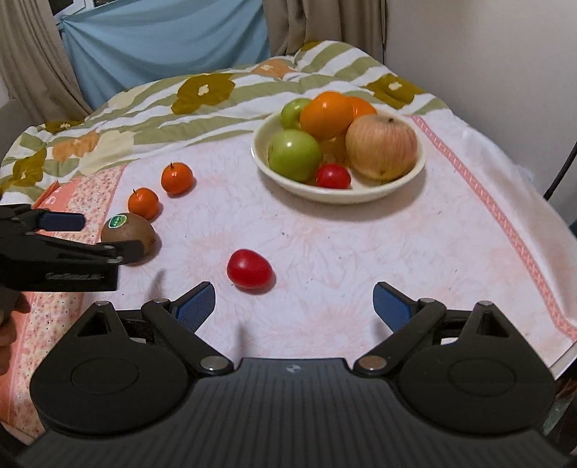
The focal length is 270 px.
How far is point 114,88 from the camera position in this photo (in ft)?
3.905

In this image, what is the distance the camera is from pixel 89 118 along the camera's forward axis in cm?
106.4

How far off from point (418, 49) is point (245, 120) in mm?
908

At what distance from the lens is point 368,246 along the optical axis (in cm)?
22.9

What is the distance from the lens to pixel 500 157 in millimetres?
250

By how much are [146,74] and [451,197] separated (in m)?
1.600

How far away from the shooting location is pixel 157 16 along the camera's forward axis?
0.986 meters

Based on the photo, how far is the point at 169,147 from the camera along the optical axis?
0.721 metres

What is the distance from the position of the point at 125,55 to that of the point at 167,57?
0.864 feet

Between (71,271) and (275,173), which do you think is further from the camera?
(275,173)

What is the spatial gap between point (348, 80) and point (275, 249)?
949mm

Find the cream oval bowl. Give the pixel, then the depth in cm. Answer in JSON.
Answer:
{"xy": [361, 194], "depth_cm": 22.5}

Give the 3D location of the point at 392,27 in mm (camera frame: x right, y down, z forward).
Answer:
(529, -1020, 1062)

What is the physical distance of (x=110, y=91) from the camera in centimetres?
119.1

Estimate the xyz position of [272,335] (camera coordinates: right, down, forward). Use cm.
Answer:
(-1.4, 8.3, 18.5)

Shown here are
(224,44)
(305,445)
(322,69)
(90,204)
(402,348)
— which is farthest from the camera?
(224,44)

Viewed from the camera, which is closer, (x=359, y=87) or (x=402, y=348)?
(x=402, y=348)

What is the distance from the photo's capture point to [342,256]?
0.225 m
